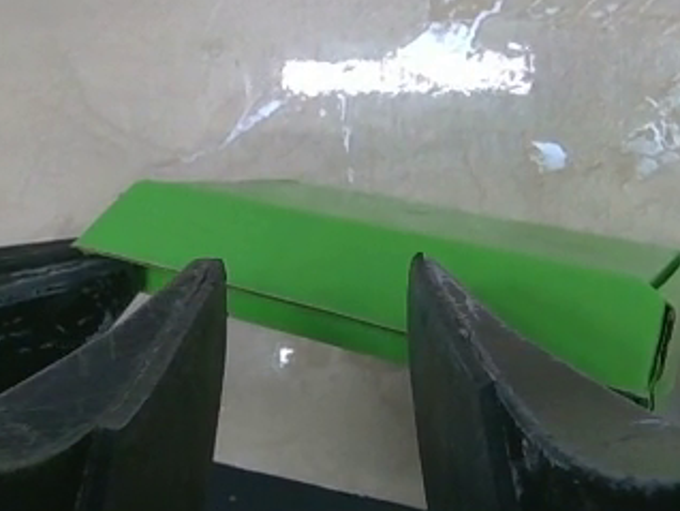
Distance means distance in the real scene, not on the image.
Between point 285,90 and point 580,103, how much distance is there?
9.7 centimetres

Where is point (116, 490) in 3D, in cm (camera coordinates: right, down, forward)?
(-1.9, 2.0, 7.3)

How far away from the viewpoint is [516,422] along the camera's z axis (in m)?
0.081

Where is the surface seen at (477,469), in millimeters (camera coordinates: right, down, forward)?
(13, 20, 83)

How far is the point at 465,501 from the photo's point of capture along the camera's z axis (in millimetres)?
90

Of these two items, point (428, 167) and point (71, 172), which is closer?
point (428, 167)

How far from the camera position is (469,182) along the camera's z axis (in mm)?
252

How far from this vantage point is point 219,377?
0.453 ft

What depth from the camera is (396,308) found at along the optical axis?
166 mm

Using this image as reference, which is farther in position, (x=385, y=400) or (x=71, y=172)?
(x=71, y=172)

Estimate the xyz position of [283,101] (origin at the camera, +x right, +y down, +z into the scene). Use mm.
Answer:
(-19, -52, 279)

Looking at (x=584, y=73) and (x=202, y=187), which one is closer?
(x=202, y=187)

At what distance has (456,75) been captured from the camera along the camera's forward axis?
0.252 m

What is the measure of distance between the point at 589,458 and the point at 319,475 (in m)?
0.217

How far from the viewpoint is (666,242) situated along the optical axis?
22.8 cm

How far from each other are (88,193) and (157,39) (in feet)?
0.212

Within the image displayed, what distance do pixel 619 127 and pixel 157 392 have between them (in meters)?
0.179

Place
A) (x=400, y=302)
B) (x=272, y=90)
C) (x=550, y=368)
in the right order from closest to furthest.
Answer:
(x=550, y=368) < (x=400, y=302) < (x=272, y=90)

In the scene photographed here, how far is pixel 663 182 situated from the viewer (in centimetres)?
22.7

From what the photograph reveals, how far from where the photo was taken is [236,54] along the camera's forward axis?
288mm

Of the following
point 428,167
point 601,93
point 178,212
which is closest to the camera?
point 178,212

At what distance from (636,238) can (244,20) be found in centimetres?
14.8
